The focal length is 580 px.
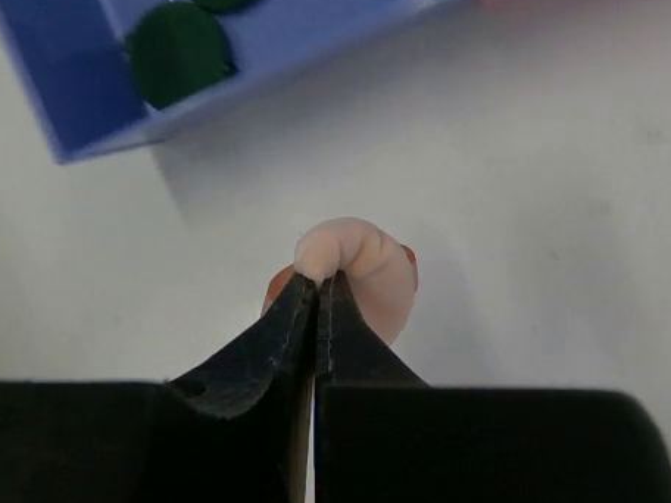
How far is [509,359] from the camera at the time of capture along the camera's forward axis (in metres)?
0.282

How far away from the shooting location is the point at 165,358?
0.321 m

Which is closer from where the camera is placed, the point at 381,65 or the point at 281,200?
the point at 381,65

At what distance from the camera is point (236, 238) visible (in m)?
0.293

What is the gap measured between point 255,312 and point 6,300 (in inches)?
5.90

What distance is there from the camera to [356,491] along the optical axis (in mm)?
31

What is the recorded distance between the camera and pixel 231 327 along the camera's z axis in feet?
1.009

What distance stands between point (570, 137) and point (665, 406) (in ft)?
0.445

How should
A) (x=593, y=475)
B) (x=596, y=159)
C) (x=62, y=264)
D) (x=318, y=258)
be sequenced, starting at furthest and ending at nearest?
(x=62, y=264) > (x=596, y=159) > (x=318, y=258) > (x=593, y=475)

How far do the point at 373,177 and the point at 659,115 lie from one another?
4.95 inches

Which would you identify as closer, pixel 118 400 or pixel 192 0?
pixel 118 400

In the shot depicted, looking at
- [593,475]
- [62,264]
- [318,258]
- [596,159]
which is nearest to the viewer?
[593,475]

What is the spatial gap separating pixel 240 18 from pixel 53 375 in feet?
0.757

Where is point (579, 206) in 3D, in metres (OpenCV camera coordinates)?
(0.108, -0.020, 0.255)

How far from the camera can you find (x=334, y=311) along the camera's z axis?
0.112 m

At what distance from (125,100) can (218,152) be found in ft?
0.159

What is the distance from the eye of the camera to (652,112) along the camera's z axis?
0.237 meters

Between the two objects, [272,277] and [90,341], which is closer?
[272,277]

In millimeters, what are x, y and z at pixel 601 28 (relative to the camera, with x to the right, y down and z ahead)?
(111, -93, 232)

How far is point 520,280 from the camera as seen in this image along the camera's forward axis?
269 millimetres

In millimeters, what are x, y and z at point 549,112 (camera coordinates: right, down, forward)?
(93, -60, 246)

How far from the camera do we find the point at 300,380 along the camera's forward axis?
81 mm
